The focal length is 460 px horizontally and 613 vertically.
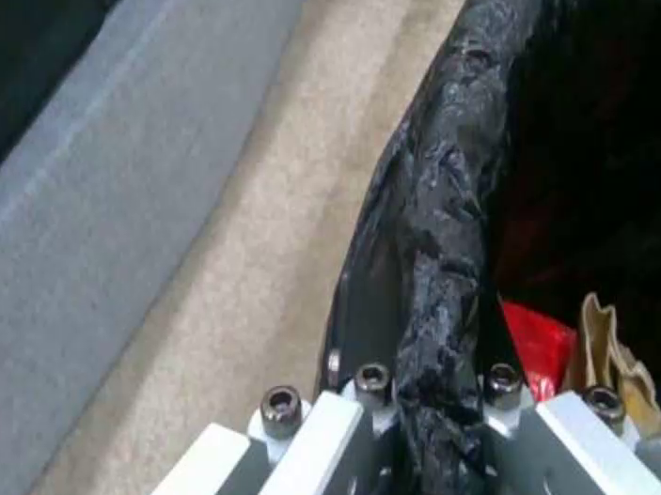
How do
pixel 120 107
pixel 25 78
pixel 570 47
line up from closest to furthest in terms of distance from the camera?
1. pixel 570 47
2. pixel 25 78
3. pixel 120 107

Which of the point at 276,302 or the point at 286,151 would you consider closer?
the point at 276,302

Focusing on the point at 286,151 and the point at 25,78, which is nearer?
the point at 25,78

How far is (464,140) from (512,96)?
0.068 ft

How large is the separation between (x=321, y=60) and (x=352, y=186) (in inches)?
6.74

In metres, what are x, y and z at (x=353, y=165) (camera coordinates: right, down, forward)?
(0.028, -0.072, 0.543)

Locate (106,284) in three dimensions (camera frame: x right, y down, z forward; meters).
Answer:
(-0.206, 0.026, 0.443)

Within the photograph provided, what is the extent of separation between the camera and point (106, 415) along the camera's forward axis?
464 mm

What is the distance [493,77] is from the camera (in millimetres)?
120

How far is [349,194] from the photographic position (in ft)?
1.722

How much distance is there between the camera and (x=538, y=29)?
0.434ft

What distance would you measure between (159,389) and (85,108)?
0.681ft

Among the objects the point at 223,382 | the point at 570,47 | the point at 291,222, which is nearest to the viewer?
the point at 570,47

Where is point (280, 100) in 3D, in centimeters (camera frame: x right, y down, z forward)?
(-6.3, -14.2, 60.7)

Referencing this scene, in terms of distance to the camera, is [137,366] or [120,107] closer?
[120,107]

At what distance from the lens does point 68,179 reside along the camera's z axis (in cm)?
38.2

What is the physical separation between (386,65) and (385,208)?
0.516m

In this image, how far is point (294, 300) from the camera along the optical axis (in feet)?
1.579

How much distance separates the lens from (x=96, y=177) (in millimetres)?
404

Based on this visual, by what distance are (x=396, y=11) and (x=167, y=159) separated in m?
0.359

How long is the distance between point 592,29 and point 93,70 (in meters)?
0.375

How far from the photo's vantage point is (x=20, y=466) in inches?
16.66

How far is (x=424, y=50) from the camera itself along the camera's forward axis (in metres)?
0.606
